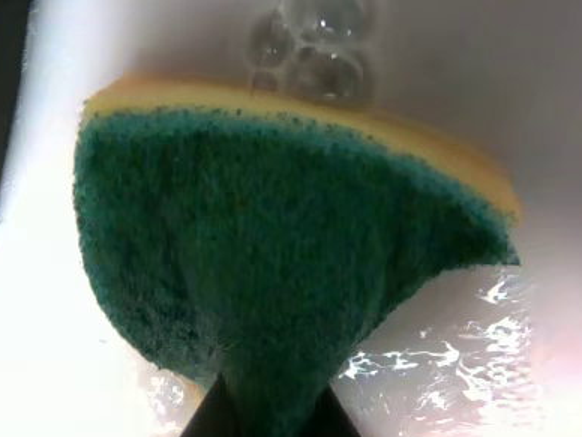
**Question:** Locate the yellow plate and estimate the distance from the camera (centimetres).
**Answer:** There isn't a yellow plate in this view.

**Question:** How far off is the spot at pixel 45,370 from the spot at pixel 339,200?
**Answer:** Around 7.6 centimeters

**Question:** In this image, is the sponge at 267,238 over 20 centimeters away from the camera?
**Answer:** No

